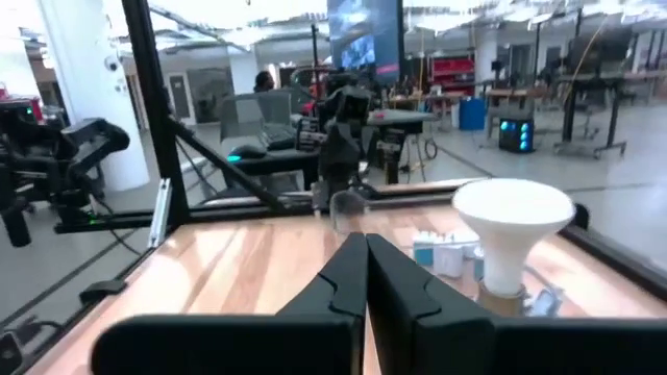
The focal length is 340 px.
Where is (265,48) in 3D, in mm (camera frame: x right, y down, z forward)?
(-827, -1694, 4079)

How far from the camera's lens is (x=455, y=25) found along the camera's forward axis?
13.799 feet

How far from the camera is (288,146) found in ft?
3.82

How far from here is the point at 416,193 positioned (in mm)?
801

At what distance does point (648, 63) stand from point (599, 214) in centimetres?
269.8

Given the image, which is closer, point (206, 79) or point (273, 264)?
point (273, 264)

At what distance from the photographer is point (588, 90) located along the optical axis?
4073 mm

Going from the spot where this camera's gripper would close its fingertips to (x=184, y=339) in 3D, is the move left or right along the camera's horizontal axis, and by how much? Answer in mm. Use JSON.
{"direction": "left", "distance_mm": 26}

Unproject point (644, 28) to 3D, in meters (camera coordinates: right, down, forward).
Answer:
(3.480, -1.799, 3.795)

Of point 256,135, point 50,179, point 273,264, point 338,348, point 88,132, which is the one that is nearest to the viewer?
point 338,348

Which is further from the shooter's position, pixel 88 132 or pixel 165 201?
pixel 88 132

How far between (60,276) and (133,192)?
142.7 centimetres

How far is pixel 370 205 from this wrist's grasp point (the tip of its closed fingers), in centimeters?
63.9

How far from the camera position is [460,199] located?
0.949 ft

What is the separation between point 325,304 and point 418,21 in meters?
4.66

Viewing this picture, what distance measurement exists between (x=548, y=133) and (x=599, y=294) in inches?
192.01

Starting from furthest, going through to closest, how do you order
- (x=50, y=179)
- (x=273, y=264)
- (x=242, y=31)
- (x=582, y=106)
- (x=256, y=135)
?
(x=582, y=106) → (x=242, y=31) → (x=256, y=135) → (x=50, y=179) → (x=273, y=264)

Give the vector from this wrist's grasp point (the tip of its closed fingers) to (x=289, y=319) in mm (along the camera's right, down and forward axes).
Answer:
(-15, -5, -73)

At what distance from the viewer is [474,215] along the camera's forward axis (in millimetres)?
270

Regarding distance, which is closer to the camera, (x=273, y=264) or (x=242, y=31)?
(x=273, y=264)

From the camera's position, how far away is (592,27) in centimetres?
392.2

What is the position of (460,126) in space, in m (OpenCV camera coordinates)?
(1.749, -0.868, 4.704)

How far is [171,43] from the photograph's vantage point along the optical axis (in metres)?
3.94

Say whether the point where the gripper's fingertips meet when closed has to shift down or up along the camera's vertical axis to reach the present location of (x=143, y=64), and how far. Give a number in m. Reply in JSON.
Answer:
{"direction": "up", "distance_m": 0.254}

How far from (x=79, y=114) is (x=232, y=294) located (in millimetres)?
3646

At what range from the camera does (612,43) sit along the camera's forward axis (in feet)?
12.72

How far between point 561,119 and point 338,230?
5.11 metres
